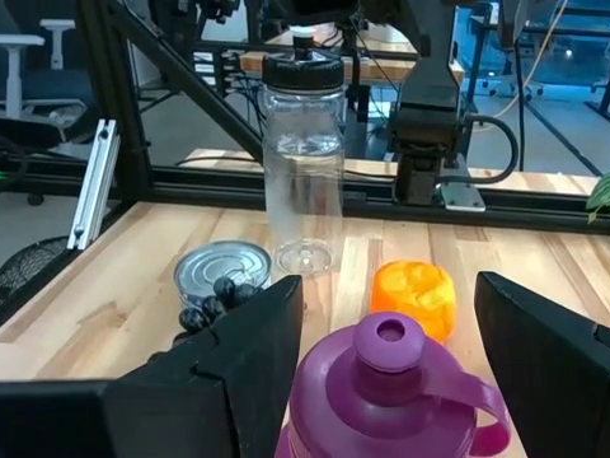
(1) Where is the bottle at (303,74) left-right relative to the gripper fingers, and how far?
Solution: Left 5.4 cm
(2) Operator check: the small tin can left or right of TCP?
Solution: Left
(3) How far ahead, along the approach direction, is the bottle at (303,74) from the gripper fingers?
Solution: 24.4 cm
(4) Give the up/down error between the gripper's forward axis and the bottle at (303,74), measured in the wrist camera view.
Solution: Up 5.2 cm
